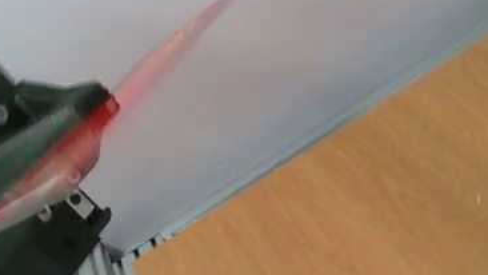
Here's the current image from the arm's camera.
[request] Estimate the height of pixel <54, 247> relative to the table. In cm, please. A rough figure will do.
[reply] 37
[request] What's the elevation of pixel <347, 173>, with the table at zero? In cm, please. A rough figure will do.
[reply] 0
